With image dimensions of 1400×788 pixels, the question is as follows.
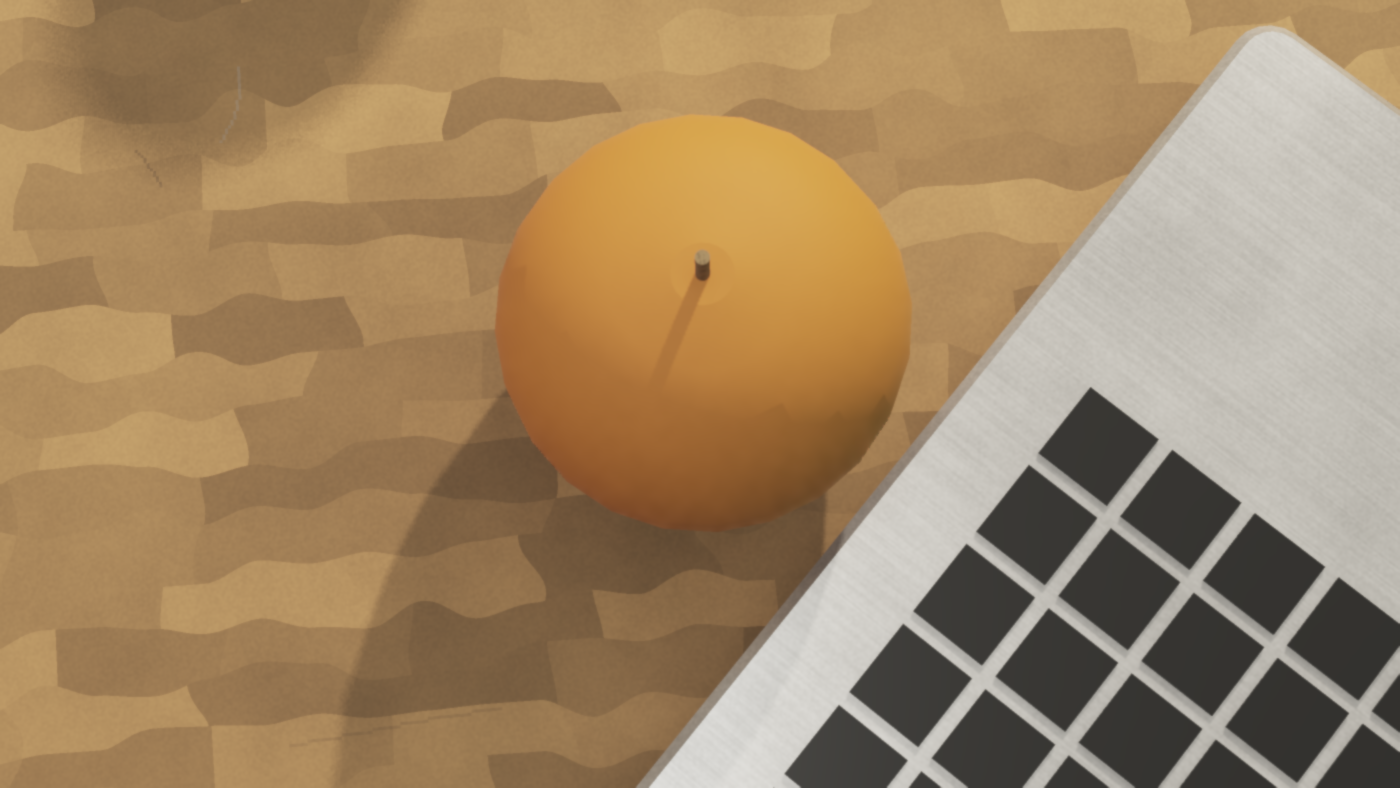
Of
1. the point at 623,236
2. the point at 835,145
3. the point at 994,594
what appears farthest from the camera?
the point at 835,145

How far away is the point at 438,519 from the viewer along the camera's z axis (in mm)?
439

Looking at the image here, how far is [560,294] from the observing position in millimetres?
384

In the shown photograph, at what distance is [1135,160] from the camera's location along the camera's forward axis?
1.486 feet

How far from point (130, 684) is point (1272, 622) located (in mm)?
213

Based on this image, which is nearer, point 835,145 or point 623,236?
point 623,236

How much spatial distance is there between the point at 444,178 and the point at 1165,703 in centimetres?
17.1

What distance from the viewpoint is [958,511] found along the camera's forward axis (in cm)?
42.6

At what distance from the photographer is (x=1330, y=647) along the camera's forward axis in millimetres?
419

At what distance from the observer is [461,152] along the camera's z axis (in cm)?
45.4

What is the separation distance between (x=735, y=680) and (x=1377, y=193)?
15.4 centimetres

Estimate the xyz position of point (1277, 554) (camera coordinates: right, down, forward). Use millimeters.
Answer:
(106, 30, 423)

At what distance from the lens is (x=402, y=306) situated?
1.468 feet

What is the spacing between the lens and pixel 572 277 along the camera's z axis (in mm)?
384

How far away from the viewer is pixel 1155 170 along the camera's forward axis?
1.443 feet

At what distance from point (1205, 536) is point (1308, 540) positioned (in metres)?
0.019

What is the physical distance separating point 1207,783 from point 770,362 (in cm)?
11.6

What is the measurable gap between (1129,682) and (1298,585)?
3.6cm

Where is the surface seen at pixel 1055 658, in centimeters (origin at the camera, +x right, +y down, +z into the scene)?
(6.5, 4.8, 41.9)

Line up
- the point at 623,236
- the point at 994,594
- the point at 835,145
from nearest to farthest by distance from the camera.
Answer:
the point at 623,236 < the point at 994,594 < the point at 835,145

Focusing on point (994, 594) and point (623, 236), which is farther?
point (994, 594)

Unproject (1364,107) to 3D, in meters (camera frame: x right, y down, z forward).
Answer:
(0.128, -0.055, 0.442)
